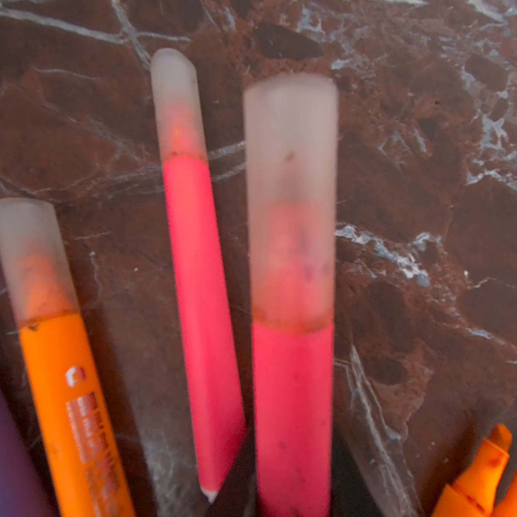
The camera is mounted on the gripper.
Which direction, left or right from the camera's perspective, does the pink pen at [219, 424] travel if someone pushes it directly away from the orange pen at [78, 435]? right
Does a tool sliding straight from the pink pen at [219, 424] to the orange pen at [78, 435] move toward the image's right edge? no
